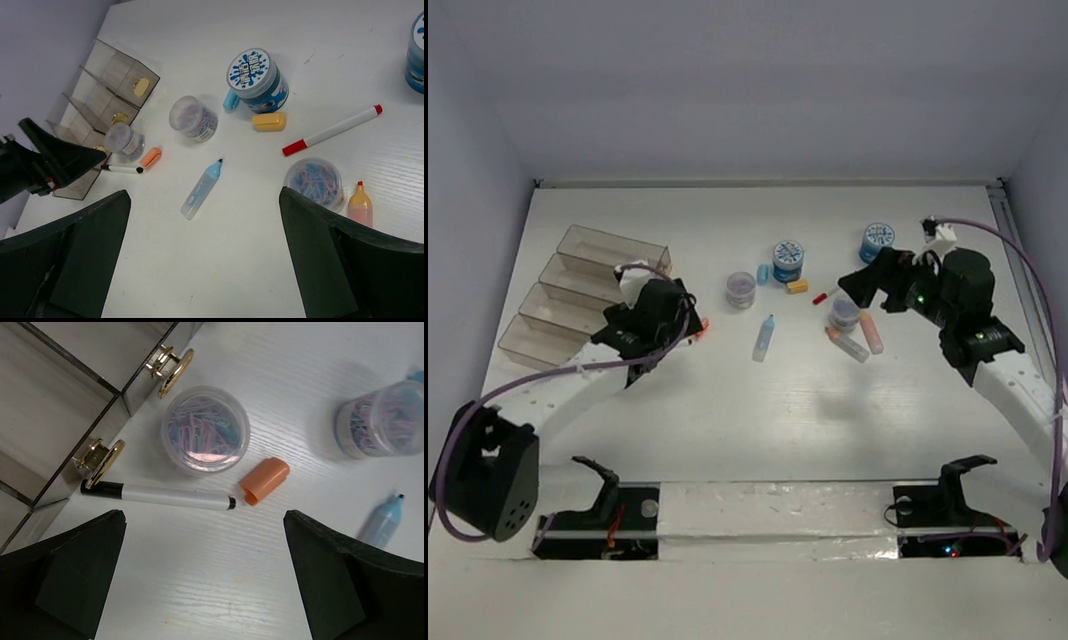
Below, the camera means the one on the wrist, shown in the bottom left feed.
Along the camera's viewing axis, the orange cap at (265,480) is 22.1 centimeters out.
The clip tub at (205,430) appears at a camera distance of 18.6 centimeters.
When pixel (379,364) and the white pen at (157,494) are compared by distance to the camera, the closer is the white pen at (157,494).
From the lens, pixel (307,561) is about 11.5 centimeters away.
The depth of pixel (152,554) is 22.1 centimeters.
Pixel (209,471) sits 18.9 centimeters from the camera.
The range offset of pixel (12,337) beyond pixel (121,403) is 3.3 centimeters.
